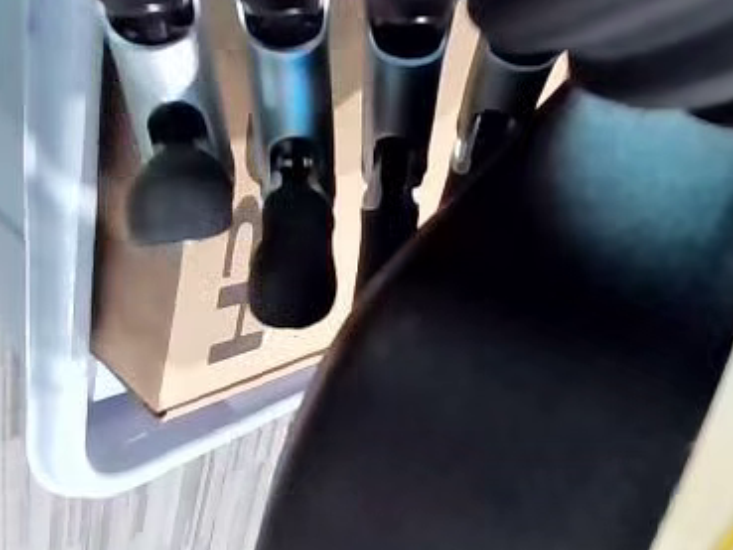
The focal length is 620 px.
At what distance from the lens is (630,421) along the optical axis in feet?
0.32

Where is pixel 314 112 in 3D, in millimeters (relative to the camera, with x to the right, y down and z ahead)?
(-10, -33, 126)

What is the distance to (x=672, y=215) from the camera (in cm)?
11.2

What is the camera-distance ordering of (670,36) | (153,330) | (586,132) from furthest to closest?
(153,330), (586,132), (670,36)

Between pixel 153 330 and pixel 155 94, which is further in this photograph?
pixel 153 330

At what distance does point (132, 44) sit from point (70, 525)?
1.20 metres

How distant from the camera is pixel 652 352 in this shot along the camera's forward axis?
0.336ft

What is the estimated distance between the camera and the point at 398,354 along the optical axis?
104mm

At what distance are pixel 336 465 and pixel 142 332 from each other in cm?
25.3

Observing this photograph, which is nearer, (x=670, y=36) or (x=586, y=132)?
(x=670, y=36)

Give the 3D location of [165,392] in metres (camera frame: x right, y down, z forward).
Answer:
(-0.107, 0.062, 0.330)

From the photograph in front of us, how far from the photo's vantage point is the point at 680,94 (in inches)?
2.82

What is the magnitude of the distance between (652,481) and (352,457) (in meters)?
0.05

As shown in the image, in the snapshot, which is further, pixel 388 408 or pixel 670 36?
pixel 388 408

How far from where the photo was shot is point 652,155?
11.7cm

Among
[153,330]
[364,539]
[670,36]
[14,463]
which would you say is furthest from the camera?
[14,463]

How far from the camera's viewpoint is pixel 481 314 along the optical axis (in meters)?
0.10

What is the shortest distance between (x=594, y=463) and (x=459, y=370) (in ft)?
0.08

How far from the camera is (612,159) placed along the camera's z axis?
0.12 metres

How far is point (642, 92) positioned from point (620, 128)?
0.164 feet

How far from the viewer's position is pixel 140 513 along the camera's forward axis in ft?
3.96

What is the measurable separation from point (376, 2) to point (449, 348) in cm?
6.1

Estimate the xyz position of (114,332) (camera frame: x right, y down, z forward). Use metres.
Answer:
(-0.140, 0.032, 0.346)
